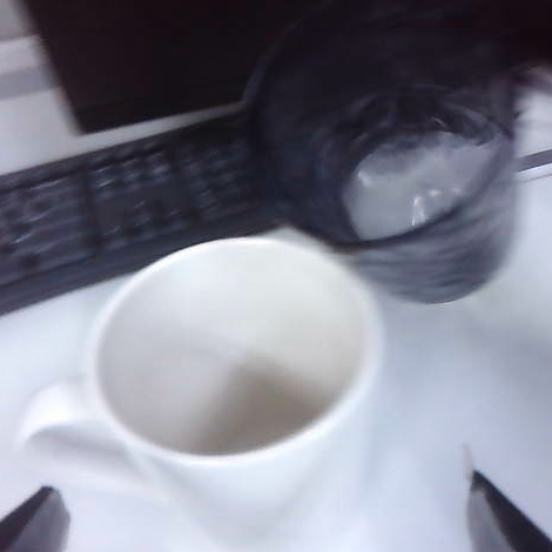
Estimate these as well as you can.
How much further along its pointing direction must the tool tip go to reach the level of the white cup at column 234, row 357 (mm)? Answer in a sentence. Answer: Along where the gripper points, the separation between its tips and the white cup at column 234, row 357 is 100 millimetres.
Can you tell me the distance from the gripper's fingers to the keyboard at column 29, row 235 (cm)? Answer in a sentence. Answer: Distance from the claw tips to the keyboard at column 29, row 235 is estimated at 31.3 centimetres.
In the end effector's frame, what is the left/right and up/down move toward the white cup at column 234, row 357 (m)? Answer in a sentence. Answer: In the gripper's own frame, pointing the fingers straight at the white cup at column 234, row 357 calls for a shift of 0.022 metres to the left and 0.044 metres down.
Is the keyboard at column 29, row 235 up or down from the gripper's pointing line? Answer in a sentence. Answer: In the tool frame, the vertical direction toward the keyboard at column 29, row 235 is down.
